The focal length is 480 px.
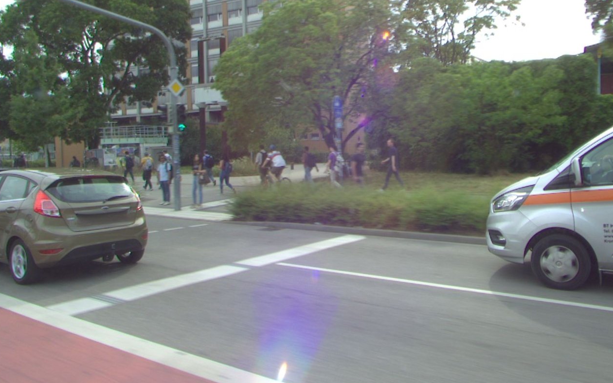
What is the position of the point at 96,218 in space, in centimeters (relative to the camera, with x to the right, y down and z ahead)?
(-266, 33, 628)

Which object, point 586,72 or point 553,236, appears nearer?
point 553,236

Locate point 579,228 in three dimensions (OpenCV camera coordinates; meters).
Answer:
(3.11, 0.41, 5.29)

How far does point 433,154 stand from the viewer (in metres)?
25.6

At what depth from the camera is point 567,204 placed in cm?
539

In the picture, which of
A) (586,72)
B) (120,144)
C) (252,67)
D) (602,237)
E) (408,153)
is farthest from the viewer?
(120,144)

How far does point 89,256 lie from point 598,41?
789 centimetres

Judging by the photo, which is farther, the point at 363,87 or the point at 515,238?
the point at 363,87

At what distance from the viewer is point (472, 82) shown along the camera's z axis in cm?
1928

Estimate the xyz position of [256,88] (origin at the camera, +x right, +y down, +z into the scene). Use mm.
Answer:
(-1789, -3556, 17084)

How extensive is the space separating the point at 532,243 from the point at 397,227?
4.42m

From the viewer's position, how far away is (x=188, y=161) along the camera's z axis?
4695 centimetres

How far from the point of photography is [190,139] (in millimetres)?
46927

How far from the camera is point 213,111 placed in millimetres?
68981

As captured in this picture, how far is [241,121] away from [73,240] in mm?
14199

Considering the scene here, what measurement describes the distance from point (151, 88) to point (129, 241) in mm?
41753

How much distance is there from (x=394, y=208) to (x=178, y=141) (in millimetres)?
39590

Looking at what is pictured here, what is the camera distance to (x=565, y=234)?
5.71m

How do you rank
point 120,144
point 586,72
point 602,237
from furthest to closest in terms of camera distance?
point 120,144 → point 586,72 → point 602,237

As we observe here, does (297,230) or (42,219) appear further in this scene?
(297,230)

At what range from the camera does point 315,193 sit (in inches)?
461

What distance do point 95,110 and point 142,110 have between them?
34.3m

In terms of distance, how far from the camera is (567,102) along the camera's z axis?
2366 cm
